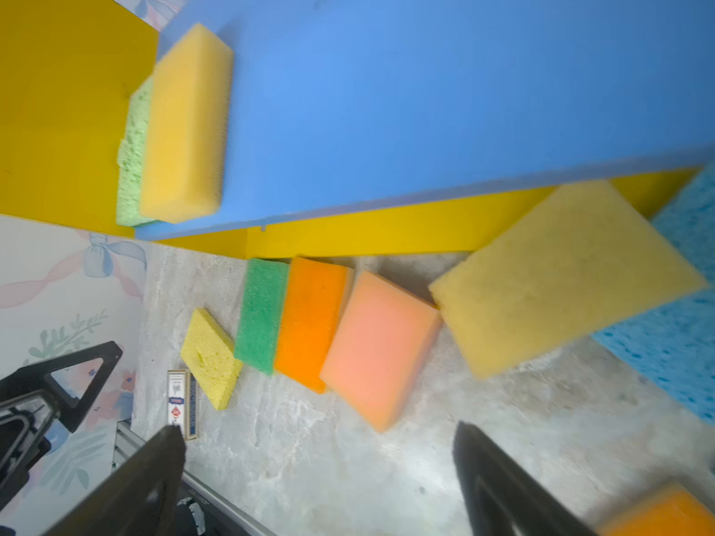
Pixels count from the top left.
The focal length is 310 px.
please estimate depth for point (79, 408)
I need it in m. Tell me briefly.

Point (79, 408) is at a depth of 0.233 m.

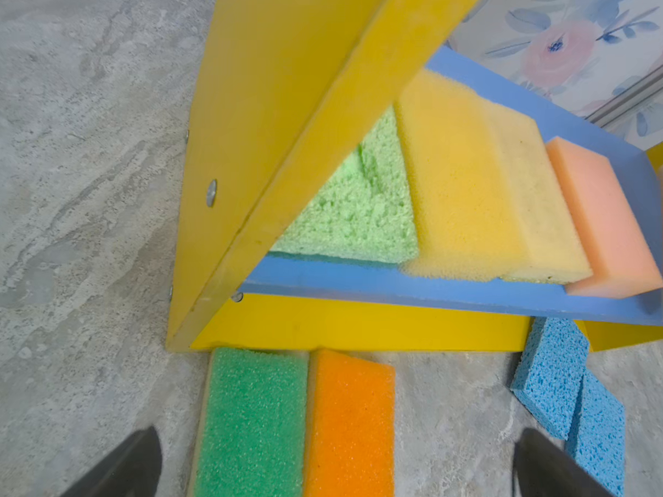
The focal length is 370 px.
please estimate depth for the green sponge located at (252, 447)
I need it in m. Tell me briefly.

The green sponge located at (252, 447) is at a depth of 0.236 m.

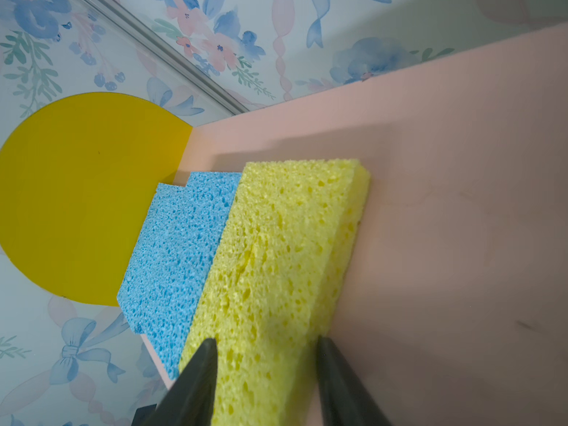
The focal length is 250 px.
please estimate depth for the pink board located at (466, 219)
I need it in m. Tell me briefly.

The pink board located at (466, 219) is at a depth of 0.084 m.

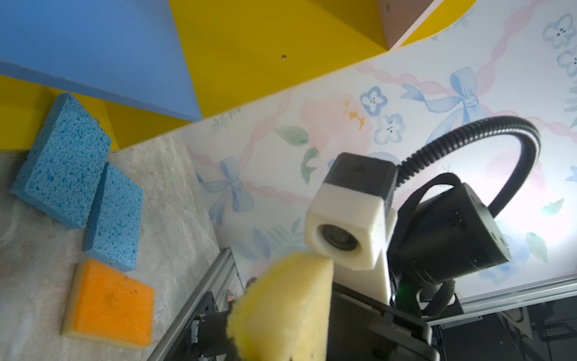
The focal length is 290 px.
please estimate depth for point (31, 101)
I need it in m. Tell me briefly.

Point (31, 101) is at a depth of 0.274 m.

